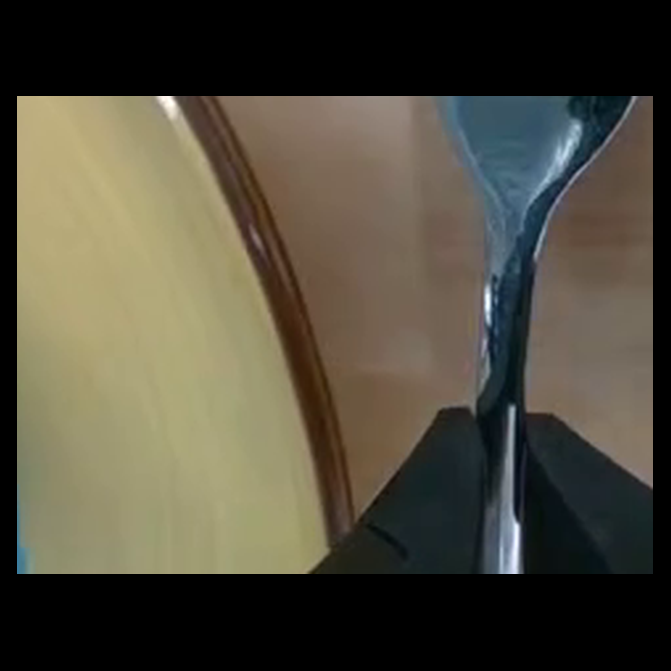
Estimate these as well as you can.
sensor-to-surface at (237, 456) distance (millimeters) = 138
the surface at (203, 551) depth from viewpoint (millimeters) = 150
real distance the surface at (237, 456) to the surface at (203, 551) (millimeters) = 22
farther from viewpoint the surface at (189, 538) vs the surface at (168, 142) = surface at (189, 538)
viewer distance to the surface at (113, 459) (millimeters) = 153
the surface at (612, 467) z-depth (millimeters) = 87
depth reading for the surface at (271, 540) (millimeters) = 140
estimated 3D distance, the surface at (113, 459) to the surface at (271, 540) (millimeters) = 33
